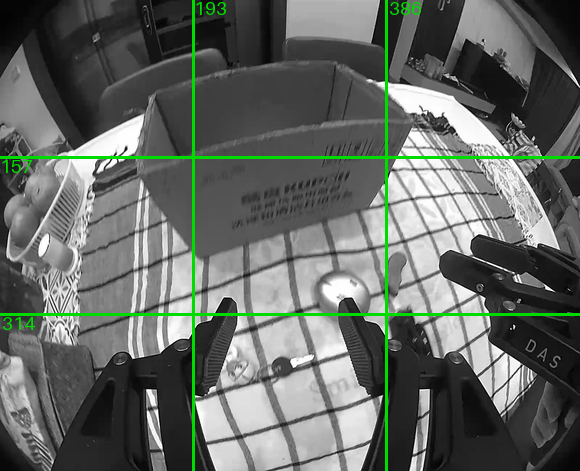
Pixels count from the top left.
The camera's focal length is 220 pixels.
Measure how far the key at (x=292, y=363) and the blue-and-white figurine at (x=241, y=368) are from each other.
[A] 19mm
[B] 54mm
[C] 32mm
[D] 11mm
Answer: B
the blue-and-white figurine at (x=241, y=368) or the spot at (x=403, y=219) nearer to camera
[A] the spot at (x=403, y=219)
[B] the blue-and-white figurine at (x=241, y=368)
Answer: B
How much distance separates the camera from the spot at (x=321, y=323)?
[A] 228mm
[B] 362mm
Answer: A
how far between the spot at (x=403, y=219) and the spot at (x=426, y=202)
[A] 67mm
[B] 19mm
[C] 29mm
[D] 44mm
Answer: A
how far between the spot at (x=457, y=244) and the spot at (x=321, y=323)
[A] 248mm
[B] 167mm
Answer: A
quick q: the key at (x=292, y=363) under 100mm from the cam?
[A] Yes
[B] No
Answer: B
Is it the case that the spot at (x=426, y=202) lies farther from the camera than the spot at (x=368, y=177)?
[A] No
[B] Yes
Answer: B
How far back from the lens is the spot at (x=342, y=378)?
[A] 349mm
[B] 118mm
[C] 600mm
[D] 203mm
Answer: D
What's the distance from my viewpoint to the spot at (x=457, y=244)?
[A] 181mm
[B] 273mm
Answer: B
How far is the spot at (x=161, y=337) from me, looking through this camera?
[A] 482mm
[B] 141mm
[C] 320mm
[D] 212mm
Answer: D
